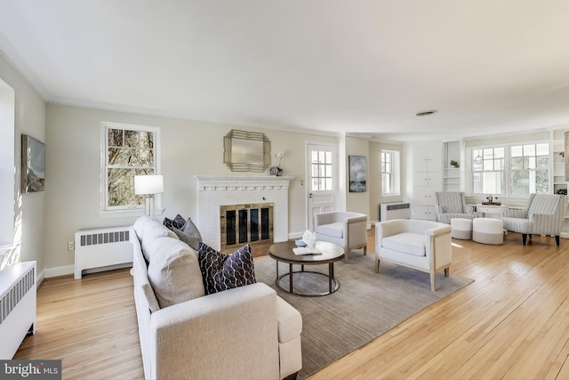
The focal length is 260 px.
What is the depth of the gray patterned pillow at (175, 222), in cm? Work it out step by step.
Edges: (163, 220), (185, 221)
Physical size ≈ 26.9 cm
Size in pixels = √((185 - 163)² + (221 - 220)²) = 22 px
Depth = focal length · physical size / size in pixels = 260 · 26.9 / 22 = 317.9 cm
